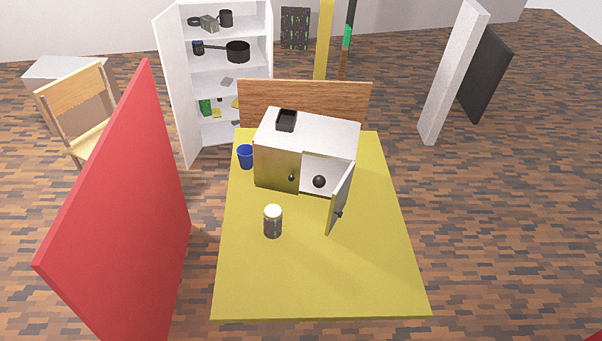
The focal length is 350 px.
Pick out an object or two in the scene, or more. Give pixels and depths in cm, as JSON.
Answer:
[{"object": "jar", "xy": [272, 221], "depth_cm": 125.4}, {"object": "ball", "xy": [319, 181], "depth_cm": 147.3}, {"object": "tray", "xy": [286, 120], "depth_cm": 145.0}, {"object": "cup", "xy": [245, 160], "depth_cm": 152.8}]

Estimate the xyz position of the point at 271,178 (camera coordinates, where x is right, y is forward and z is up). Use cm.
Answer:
(-12.1, 145.8, -3.4)

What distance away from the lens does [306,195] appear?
1.505m

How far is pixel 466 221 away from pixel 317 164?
1.491 metres

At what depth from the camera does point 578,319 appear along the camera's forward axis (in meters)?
2.073

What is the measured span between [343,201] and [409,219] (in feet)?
4.264

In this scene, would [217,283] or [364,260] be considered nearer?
[217,283]

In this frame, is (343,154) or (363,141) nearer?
(343,154)

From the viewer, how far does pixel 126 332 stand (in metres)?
1.330

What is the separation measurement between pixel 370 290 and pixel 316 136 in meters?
0.602

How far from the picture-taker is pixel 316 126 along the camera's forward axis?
56.62 inches

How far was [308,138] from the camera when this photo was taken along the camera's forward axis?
4.532ft

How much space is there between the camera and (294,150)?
1.330 metres

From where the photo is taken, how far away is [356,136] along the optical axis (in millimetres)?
1409

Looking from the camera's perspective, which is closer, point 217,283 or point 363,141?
point 217,283

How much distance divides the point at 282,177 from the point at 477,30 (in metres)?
1.839

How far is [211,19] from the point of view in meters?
2.319

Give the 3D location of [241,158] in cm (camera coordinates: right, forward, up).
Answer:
(-25.8, 152.3, 5.3)
